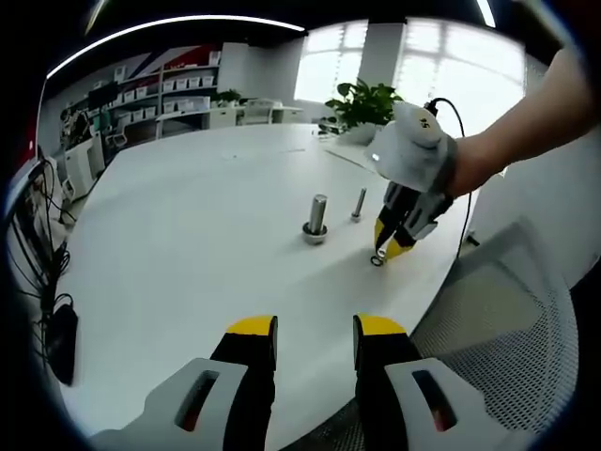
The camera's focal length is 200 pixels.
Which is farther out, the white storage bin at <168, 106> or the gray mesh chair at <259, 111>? white storage bin
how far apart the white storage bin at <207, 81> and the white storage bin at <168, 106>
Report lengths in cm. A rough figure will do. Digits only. 109
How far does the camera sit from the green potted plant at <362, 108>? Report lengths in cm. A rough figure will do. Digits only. 84
